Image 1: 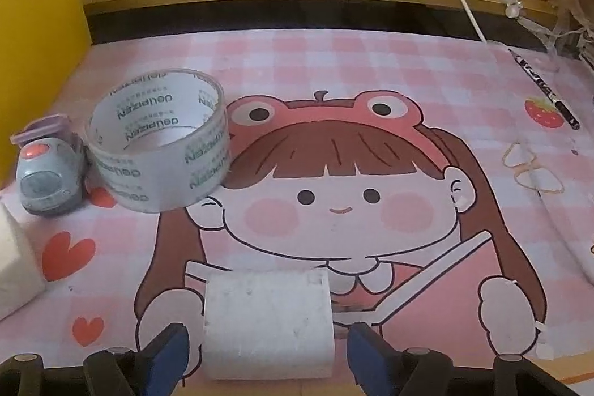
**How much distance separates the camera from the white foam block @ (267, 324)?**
Roughly 15.8 cm.

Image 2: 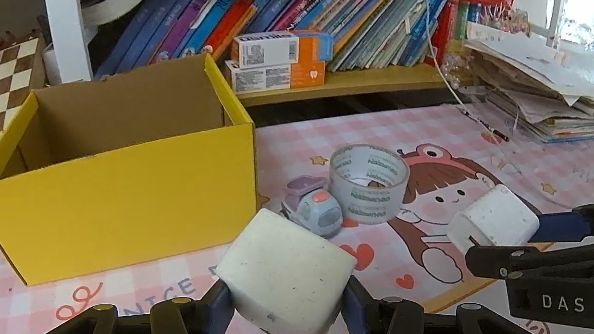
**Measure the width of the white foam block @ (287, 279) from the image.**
Roughly 5.0 cm.

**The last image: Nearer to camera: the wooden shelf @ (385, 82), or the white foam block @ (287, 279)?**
The white foam block.

